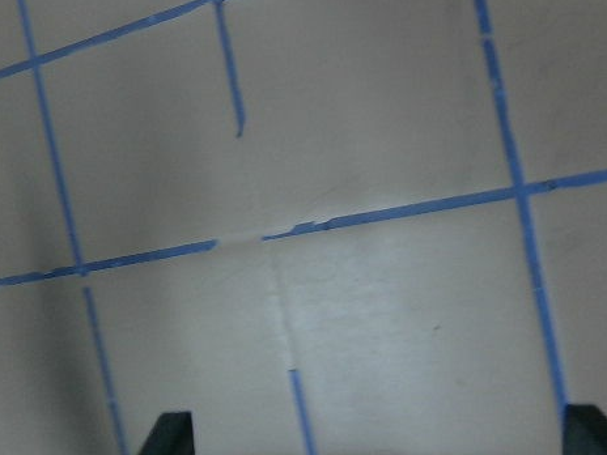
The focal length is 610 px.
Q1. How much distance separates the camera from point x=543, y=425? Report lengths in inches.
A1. 19.7 inches

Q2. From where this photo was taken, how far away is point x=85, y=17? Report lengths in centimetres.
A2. 62.7 centimetres

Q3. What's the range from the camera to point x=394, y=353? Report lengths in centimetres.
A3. 54.5 centimetres

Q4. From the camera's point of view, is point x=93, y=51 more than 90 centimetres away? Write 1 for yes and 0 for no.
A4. 0

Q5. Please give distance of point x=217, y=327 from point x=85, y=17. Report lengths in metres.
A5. 0.345 metres

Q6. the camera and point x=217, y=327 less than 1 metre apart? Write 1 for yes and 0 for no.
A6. 1

